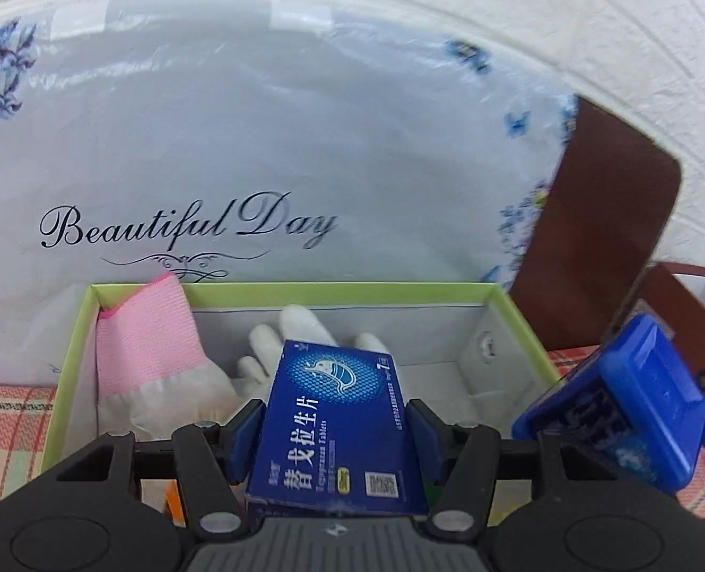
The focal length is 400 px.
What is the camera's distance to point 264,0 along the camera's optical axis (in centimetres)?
14.5

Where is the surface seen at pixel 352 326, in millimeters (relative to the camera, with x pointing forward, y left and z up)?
(260, 0, -27)

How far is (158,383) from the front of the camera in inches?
7.30

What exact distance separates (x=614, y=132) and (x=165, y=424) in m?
0.35

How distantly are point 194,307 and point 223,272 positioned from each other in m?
0.03

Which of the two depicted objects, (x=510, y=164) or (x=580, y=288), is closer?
(x=510, y=164)

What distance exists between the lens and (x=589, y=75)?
22.5cm

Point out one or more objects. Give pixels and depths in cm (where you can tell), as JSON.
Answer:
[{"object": "open green box", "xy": [71, 355], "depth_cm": 15.8}, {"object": "orange pack", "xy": [171, 499]}, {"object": "pink cuff", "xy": [149, 351], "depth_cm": 19.1}, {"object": "blue medicine box", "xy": [333, 430]}, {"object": "brown carton", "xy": [697, 302]}]

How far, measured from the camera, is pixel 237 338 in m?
0.24

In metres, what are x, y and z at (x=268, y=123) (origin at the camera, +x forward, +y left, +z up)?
(0.178, 0.040, 0.079)

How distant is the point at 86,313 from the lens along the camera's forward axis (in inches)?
7.23

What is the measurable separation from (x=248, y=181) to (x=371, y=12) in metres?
0.11

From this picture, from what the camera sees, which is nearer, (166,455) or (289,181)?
(166,455)

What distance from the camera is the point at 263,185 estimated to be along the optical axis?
0.644 feet

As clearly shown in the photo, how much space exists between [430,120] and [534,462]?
0.579 feet

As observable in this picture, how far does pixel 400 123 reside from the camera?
0.20m

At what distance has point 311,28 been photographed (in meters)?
0.15
